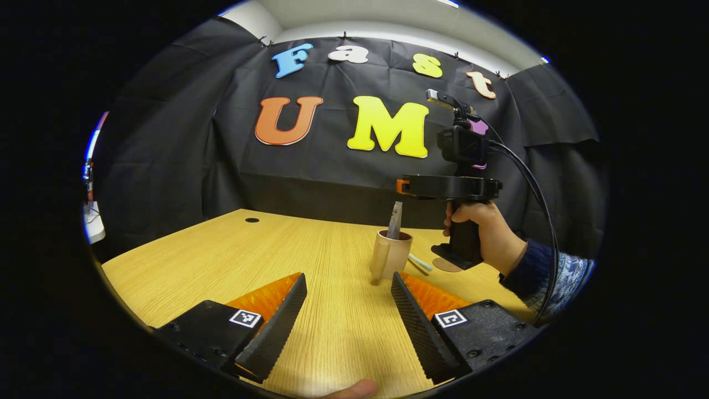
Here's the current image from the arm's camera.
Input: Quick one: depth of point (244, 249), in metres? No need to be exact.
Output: I'd say 0.34 metres.
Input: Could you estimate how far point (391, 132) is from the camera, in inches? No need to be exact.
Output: I'd say 26 inches.
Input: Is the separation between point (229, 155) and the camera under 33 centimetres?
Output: no
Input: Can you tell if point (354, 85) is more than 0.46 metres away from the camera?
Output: yes
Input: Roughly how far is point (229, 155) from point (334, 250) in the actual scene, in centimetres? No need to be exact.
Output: I'd say 68 centimetres.
